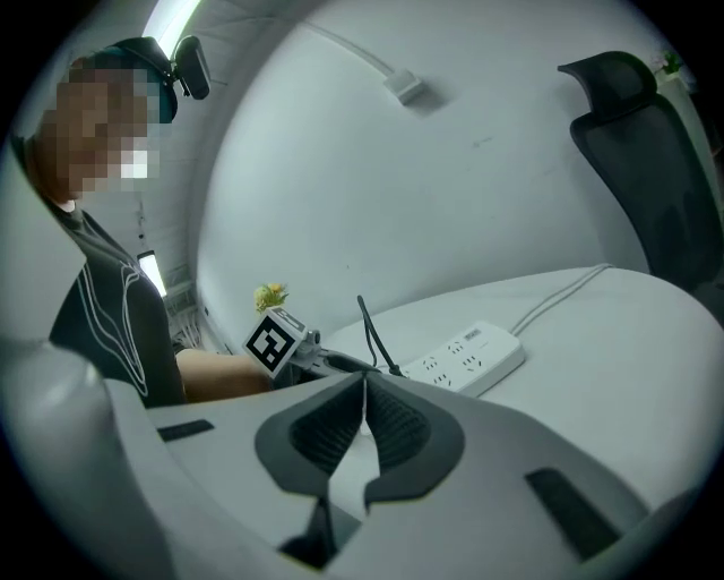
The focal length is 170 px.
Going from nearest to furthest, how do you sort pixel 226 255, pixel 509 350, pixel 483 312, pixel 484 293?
pixel 509 350, pixel 483 312, pixel 484 293, pixel 226 255

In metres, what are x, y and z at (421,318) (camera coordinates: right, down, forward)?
(0.154, 0.079, 0.436)

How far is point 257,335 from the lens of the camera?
19.1cm

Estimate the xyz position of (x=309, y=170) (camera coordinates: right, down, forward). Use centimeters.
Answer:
(-21.0, -46.4, 57.2)

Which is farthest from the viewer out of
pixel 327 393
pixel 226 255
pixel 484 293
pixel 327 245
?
pixel 226 255

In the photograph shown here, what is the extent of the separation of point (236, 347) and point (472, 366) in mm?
3011

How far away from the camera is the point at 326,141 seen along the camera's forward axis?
0.49 m

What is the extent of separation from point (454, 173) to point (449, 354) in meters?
0.46

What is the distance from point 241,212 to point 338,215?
750mm

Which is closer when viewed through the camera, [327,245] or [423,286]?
[423,286]

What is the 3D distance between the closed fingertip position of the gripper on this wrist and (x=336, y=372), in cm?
12.0

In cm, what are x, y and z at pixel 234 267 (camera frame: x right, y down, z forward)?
(-103.5, -17.2, 118.1)

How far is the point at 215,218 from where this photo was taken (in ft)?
3.56

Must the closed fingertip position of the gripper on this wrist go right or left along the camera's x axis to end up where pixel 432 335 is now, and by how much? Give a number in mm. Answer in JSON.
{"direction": "right", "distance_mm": 153}

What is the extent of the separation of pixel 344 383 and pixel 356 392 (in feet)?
0.04

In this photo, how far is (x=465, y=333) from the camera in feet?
0.77

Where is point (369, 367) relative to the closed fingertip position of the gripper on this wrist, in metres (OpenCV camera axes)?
(0.017, 0.074, 0.155)

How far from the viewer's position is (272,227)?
0.79 meters

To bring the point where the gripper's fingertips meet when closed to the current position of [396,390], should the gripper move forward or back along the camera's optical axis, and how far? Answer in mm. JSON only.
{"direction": "back", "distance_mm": 21}

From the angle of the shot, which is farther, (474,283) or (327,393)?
(474,283)

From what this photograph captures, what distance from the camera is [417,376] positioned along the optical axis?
0.22 meters

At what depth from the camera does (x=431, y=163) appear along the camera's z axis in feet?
1.30

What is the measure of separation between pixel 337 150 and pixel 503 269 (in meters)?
0.66

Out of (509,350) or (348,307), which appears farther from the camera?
(348,307)

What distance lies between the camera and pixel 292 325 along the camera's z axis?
0.21 metres

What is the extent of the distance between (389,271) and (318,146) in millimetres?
539

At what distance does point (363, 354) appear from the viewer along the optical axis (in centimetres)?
44.0
